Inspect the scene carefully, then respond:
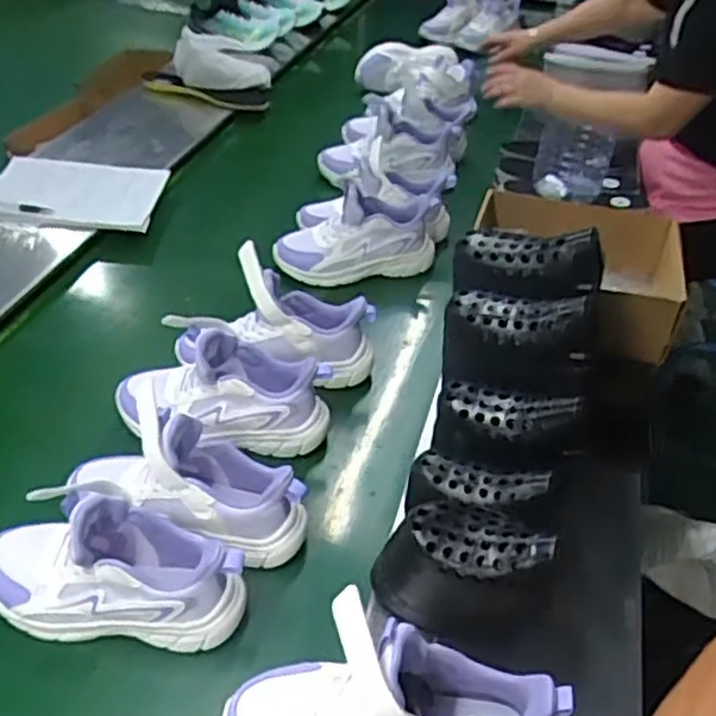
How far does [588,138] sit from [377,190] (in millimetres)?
317

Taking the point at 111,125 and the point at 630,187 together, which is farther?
the point at 111,125

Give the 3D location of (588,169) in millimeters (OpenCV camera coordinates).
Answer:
(342, -280, 1099)

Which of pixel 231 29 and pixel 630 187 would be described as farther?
pixel 231 29

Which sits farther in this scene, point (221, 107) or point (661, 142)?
point (221, 107)

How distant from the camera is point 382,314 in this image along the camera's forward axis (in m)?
1.10

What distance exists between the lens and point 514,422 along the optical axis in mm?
680

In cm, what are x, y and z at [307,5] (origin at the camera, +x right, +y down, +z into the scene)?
(-12.8, -89.1, 187.1)

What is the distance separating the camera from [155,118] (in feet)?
4.86

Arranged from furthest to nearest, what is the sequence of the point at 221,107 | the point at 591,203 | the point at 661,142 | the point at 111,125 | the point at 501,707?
the point at 221,107 > the point at 111,125 > the point at 661,142 > the point at 591,203 > the point at 501,707

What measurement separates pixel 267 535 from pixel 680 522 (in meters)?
0.66

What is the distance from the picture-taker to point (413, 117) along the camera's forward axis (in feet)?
4.30

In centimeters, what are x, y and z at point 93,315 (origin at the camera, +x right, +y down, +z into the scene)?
(-37.5, -6.0, 104.9)

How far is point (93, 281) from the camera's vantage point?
106.7 centimetres

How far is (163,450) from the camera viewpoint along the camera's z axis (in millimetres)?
661

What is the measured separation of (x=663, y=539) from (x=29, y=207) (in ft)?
3.44

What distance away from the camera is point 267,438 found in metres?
0.81

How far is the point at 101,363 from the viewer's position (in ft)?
3.38

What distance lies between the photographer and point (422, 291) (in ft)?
3.55

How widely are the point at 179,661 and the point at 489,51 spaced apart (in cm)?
138.2

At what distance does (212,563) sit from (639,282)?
2.477ft

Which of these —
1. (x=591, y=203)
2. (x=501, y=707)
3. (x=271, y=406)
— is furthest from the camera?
(x=591, y=203)

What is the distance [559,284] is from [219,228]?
0.63 metres
